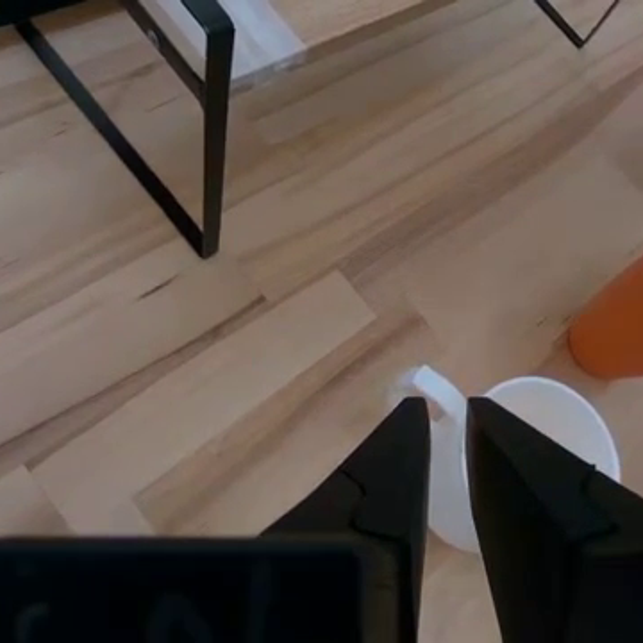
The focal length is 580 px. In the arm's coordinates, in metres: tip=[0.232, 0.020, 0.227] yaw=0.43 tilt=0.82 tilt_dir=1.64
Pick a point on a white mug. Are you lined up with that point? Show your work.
White mug: pixel (559, 418)
Spot straight below the gripper: (270, 522)
Offset right in the image ≈ 0.129 m
Offset up in the image ≈ 0.046 m
Image right, in the arm's axes = (cos(yaw), sin(yaw)) = (cos(0.43), sin(0.43)) = (0.909, 0.417)
Image up, in the arm's axes = (-sin(yaw), cos(yaw)) = (-0.417, 0.909)
Move = offset right * image right + offset up * image up = 0.129 * (0.909, 0.417) + 0.046 * (-0.417, 0.909) = (0.098, 0.096) m
New position = tip + move = (0.232, 0.020) + (0.098, 0.096) = (0.330, 0.116) m
Distance to move = sqrt(0.098^2 + 0.096^2) = 0.137 m
Lined up (within 0.02 m)? 0.137 >= 0.02, so no
